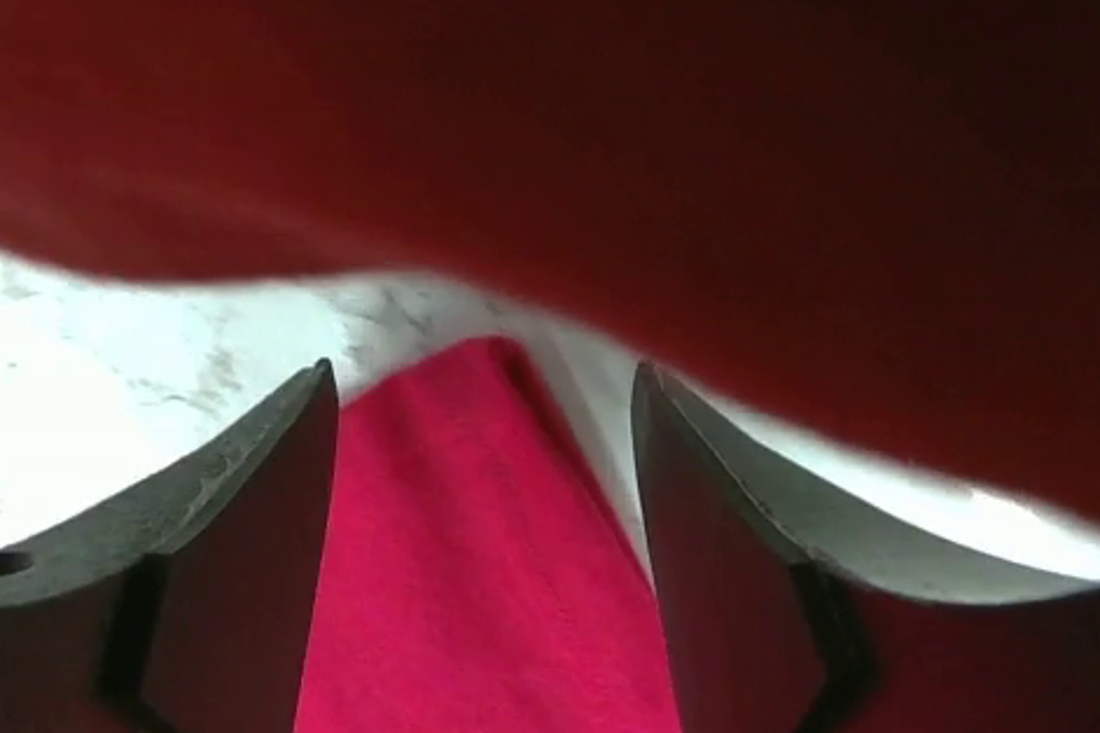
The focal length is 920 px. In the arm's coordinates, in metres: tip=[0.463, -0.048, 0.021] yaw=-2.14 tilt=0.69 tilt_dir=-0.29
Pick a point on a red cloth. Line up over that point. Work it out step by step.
Red cloth: pixel (489, 673)
Spot straight below the gripper: (494, 374)
Error right in the picture ≈ -0.002 m
Error up in the picture ≈ -0.060 m
Picture right, in the arm's axes = (cos(yaw), sin(yaw)) = (cos(-2.14), sin(-2.14)) = (-0.539, -0.842)
Picture up, in the arm's axes = (-sin(yaw), cos(yaw)) = (0.842, -0.539)
Move = error right · picture right + error up · picture up = -0.002 · (-0.539, -0.842) + (-0.060) · (0.842, -0.539) = (-0.049, 0.034) m
New position = tip + move = (0.463, -0.048) + (-0.049, 0.034) = (0.414, -0.014) m
Distance to move = √((-0.049)² + 0.034²) = 0.060 m
Lined up before moving (within 0.02 m)? 0.060 ≥ 0.02, so no
